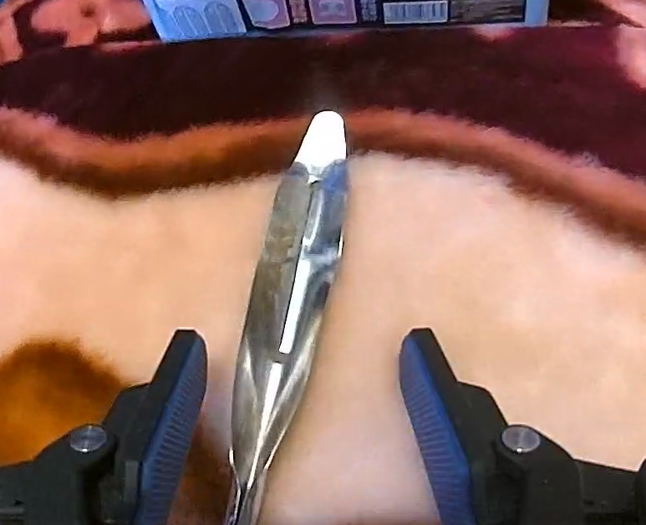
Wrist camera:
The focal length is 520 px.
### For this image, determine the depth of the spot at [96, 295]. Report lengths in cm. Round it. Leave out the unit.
15

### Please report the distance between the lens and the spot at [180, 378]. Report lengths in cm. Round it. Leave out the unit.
10

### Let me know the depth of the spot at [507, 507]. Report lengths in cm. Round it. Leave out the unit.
7

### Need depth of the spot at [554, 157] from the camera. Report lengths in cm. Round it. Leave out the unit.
15

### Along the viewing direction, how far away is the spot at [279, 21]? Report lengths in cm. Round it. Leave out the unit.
20

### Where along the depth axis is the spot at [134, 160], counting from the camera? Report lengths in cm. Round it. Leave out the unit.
18

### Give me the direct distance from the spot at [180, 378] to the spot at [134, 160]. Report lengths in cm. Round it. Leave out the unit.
11

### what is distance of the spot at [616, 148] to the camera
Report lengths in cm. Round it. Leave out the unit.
14

